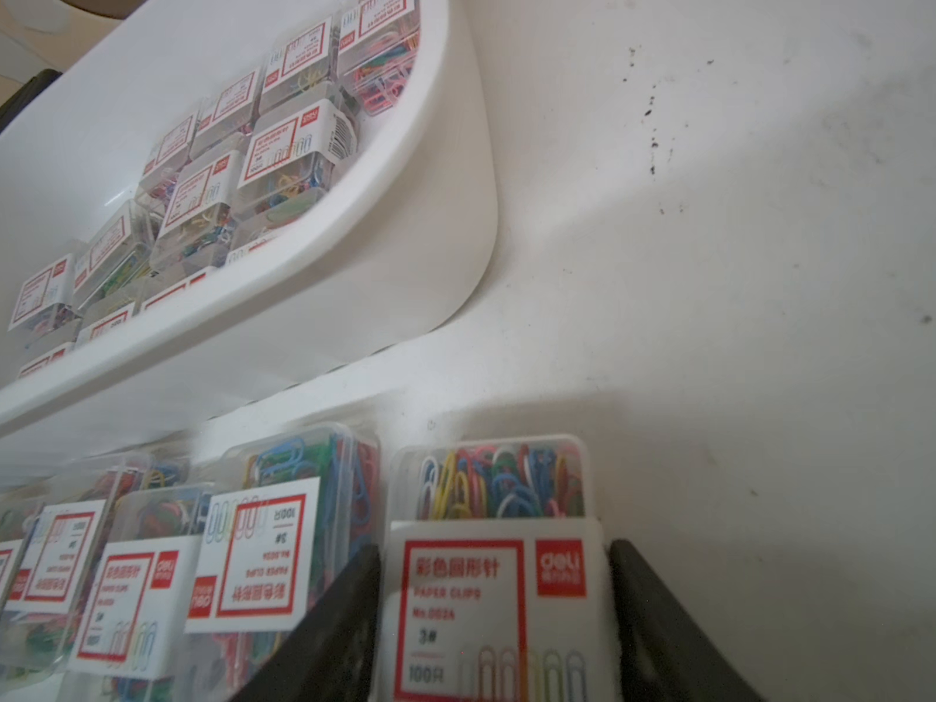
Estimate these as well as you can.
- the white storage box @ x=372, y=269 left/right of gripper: Left
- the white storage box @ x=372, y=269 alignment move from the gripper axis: 1.3 in left, then 2.3 in up
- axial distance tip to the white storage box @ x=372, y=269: 1.6 in
